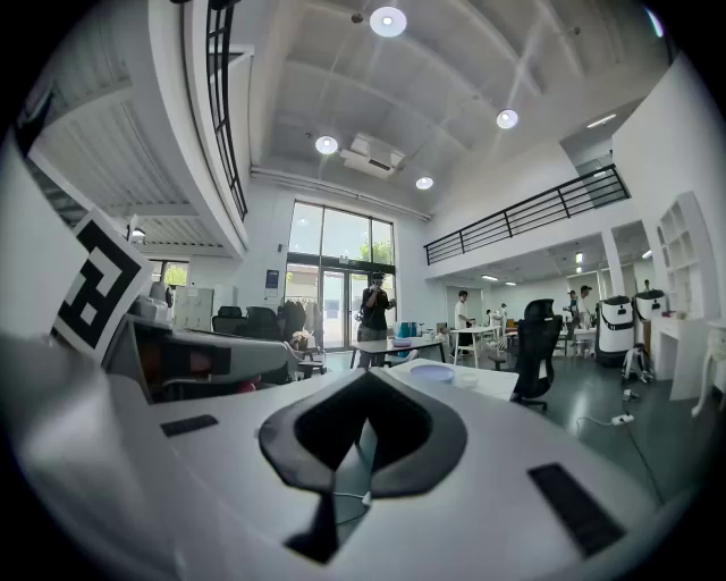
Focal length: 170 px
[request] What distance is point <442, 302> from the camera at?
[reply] That's 6.25 metres.
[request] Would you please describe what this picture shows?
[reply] A fisheye view shows a bright, high-ceilinged white workspace with desks, office chairs, several people, tall glass doors and upper-level railings, with dark gripper parts in the foreground.
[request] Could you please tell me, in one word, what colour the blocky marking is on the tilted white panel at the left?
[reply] Black
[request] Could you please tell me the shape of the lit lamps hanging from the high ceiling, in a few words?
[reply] Round, like discs
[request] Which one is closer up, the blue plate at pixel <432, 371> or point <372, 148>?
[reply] Closer: the blue plate at pixel <432, 371>
